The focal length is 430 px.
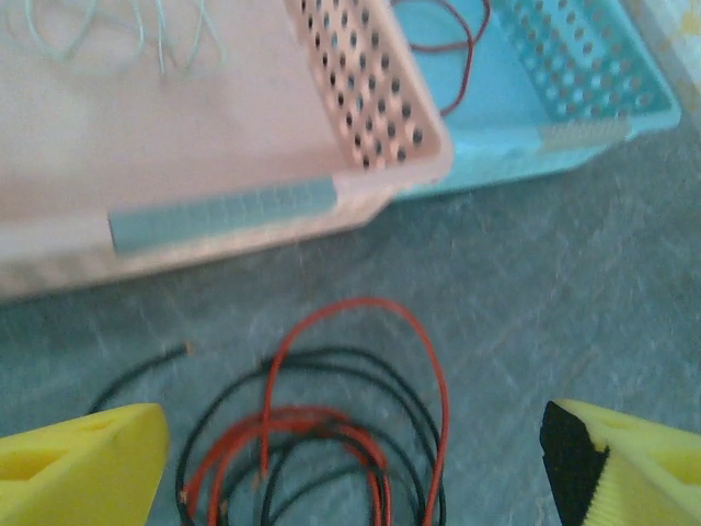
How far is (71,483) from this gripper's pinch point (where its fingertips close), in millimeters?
51

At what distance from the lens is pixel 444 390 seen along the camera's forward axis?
244 millimetres

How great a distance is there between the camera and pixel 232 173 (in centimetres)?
24.3

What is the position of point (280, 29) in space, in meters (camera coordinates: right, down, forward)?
(-0.044, -0.160, 0.291)

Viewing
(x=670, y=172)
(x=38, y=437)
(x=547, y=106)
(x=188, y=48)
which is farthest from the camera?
(x=670, y=172)

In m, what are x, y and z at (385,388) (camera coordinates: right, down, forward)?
(0.022, 0.068, 0.235)

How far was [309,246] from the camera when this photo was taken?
25.0cm

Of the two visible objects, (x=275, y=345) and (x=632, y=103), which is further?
(x=632, y=103)

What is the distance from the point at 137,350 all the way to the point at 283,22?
0.763ft

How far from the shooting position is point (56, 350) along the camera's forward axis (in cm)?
18.9

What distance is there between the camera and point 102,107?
0.23 m

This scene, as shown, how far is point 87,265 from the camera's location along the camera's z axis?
175 millimetres

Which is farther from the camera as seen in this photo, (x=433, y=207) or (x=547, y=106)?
(x=547, y=106)

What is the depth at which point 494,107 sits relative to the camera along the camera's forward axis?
34.6cm

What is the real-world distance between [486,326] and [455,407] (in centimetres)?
5.8

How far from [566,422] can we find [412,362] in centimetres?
16.9

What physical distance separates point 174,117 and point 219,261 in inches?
3.44

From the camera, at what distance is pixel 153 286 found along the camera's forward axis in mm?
213

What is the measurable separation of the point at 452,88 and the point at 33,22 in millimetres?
274

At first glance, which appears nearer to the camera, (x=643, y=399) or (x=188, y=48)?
(x=188, y=48)

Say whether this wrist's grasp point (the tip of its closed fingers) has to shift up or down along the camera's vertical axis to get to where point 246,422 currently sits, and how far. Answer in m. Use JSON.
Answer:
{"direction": "down", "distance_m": 0.041}

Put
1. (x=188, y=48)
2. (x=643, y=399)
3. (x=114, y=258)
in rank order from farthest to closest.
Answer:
1. (x=643, y=399)
2. (x=188, y=48)
3. (x=114, y=258)

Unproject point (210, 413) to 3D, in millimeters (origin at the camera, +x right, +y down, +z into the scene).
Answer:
(-63, 70, 201)

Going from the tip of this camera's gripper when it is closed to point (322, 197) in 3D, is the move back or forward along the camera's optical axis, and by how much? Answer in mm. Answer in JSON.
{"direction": "forward", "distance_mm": 70}

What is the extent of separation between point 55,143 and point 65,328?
0.309 feet

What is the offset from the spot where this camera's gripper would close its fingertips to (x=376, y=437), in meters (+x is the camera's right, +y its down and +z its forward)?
(0.015, 0.057, 0.132)

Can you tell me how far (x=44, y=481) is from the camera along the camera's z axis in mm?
62
